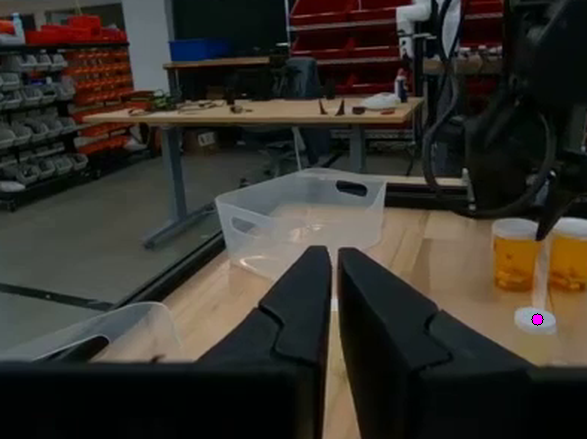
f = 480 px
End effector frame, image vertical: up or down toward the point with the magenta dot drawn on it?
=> down
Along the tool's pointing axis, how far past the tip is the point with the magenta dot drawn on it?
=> 28.2 centimetres
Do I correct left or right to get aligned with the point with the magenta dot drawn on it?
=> right
